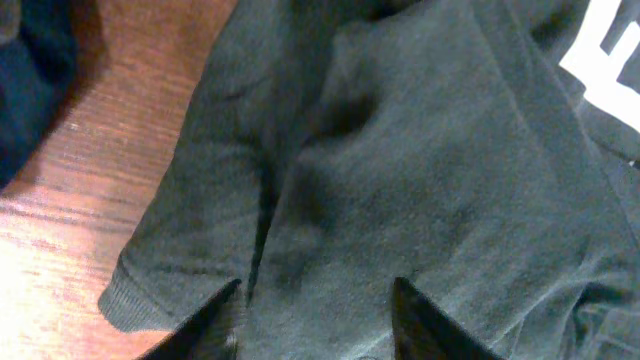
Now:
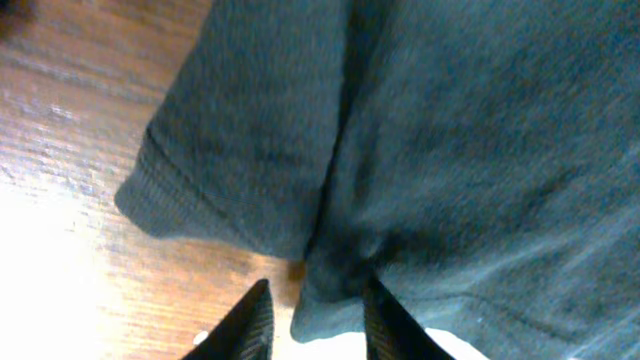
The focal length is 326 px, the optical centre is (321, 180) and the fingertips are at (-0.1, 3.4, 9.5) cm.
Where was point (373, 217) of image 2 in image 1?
[288, 319]
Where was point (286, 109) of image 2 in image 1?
[215, 239]
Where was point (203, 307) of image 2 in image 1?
out of view
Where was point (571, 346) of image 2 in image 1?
out of view
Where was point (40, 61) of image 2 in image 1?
[39, 210]
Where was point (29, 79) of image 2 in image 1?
[29, 222]
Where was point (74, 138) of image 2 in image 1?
[61, 260]
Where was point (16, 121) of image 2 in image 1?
[16, 252]
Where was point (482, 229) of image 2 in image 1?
[365, 314]
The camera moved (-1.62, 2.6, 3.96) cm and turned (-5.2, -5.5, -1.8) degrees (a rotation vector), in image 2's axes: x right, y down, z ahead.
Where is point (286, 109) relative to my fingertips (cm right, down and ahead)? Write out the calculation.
Same point in image 1: (215, 239)
Lens distortion: small
Corrected for the turn = (215, 239) rotated by (5.2, 5.5, 1.8) degrees = (248, 205)
Shift in y = 205 − 109 = 96 px
Pixels from centre = 205 − 180 = 25 px
Depth = (focal length × move down − pixels from centre × move ahead) ÷ shift = (326 × 2.6 − 25 × 3.96) ÷ 96 = (847.6 − 99) ÷ 96 = 748.6 ÷ 96 = 7.8 cm
Right of the camera = (x − centre x) × depth ÷ focal length = (286 − 321) × 7.8 ÷ 326 = -0.8 cm
Down from the camera = (y − centre y) × depth ÷ focal length = (109 − 180) × 7.8 ÷ 326 = -1.7 cm
Offset = (right, down, depth) − fingertips = (-0.8, -1.7, 7.8) − (-0.1, 3.4, 9.5) = (-0.7, -5.1, -1.7) cm
Would the fingertips close on that exact spot? no
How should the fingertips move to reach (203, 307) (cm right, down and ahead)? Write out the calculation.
Same point in image 1: out of view, so can't triangulate
Depth ≈ 10.6 cm
Right of the camera = (x − centre x) × depth ÷ focal length = (203 − 321) × 10.6 ÷ 326 = -3.8 cm
Down from the camera = (y − centre y) × depth ÷ focal length = (307 − 180) × 10.6 ÷ 326 = 4.1 cm
Offset = (right, down, depth) − fingertips = (-3.8, 4.1, 10.6) − (-0.1, 3.4, 9.5) = (-3.7, 0.7, 1.1) cm
Would the fingertips close on that exact spot? maybe
